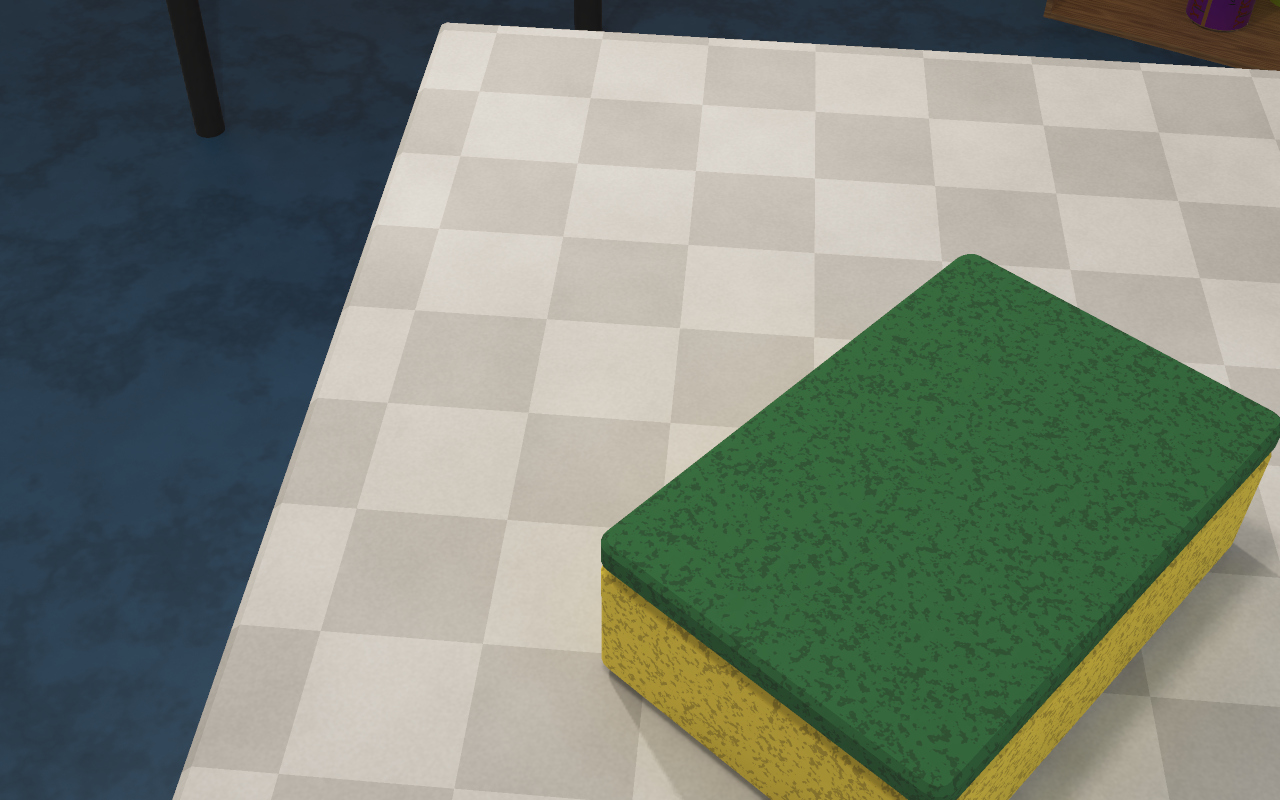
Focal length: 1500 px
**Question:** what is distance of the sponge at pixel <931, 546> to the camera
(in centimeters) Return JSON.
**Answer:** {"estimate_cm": 23.5}

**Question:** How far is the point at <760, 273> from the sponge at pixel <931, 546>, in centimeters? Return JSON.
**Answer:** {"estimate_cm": 11.3}

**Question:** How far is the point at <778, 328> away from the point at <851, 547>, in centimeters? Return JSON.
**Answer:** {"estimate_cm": 9.4}

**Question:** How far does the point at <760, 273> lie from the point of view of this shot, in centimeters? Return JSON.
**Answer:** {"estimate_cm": 33.3}

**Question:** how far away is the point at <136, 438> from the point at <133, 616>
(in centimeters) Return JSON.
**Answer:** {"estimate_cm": 17.5}

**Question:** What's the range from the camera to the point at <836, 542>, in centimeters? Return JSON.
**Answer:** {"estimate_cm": 23.5}

